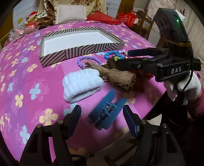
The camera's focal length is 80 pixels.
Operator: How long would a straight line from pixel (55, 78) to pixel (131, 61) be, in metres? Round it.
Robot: 0.18 m
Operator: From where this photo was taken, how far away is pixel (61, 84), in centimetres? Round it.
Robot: 17 cm
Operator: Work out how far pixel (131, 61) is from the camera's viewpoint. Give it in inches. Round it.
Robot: 4 in
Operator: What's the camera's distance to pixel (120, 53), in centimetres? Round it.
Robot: 30 cm
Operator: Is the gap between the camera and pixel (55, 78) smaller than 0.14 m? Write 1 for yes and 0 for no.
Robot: 0
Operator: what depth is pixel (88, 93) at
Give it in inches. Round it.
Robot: 6 in
